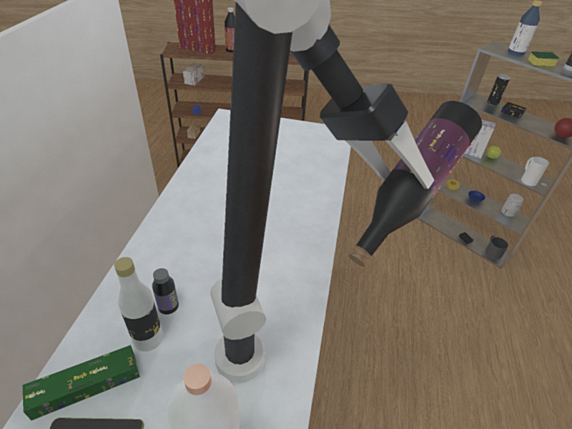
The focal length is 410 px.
Q: Which would the camera see as farther away: the box at (79, 382) or the bottle at (404, 184)?
A: The box
Q: Which would the camera see as farther away: the spot at (320, 129) or the spot at (230, 22)?
A: The spot at (230, 22)
Q: Which would the camera see as farther away: the spot at (194, 302) or the spot at (96, 420)?
A: The spot at (194, 302)
Q: Which would the camera see as farther away: the spot at (49, 322) or the spot at (268, 89)?
A: The spot at (49, 322)
Q: The spot at (146, 340) — depth?
A: About 792 millimetres
